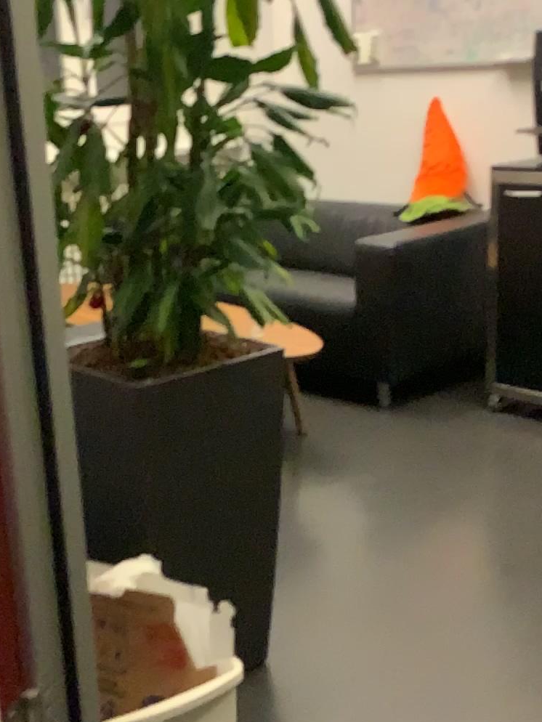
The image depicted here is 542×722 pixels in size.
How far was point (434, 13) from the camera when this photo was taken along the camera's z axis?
483 cm

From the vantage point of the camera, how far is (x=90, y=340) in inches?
88.5

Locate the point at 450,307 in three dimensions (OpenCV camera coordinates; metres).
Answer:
(0.70, -0.21, 4.53)

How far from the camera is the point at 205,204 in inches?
85.8

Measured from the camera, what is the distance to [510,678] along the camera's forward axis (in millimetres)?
2521

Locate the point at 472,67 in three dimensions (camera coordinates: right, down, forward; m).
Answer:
(0.83, -1.20, 4.79)

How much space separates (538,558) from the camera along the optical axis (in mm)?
3101

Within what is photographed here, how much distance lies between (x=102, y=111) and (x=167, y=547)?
2.92 feet

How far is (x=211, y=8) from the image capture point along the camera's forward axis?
93.9 inches

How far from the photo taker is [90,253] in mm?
2176

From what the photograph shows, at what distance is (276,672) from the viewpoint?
2549mm

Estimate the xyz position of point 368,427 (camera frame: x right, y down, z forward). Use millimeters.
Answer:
(353, 242, 4173)

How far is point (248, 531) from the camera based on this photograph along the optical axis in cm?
248
